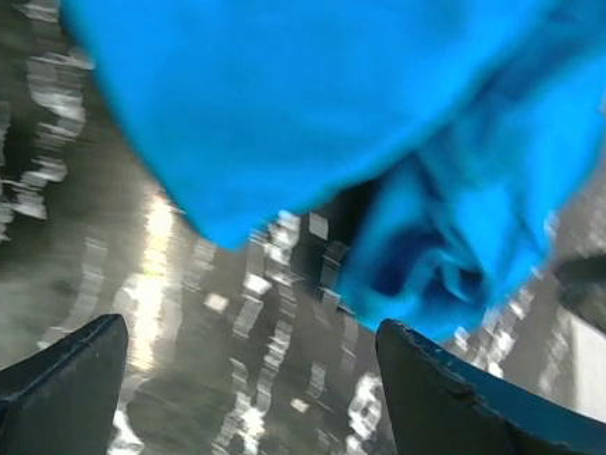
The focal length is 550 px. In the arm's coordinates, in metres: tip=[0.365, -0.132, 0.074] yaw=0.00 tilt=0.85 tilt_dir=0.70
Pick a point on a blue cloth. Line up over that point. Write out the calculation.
Blue cloth: pixel (286, 62)
Going straight down, the gripper lands at: (139, 271)
Error right in the image ≈ 0.049 m
Error up in the image ≈ 0.069 m
Image right, in the arm's axes = (cos(yaw), sin(yaw)) = (cos(0.00), sin(0.00)) = (1.000, 0.000)
Image up, in the arm's axes = (-sin(yaw), cos(yaw)) = (0.000, 1.000)
Move = error right × image right + error up × image up = 0.049 × (1.000, 0.000) + 0.069 × (0.000, 1.000) = (0.049, 0.069) m
Target = tip + move = (0.365, -0.132) + (0.049, 0.069) = (0.414, -0.063) m
Distance to move = √(0.049² + 0.069²) = 0.085 m
Lined up to begin with (within 0.02 m)? 0.085 ≥ 0.02, so no
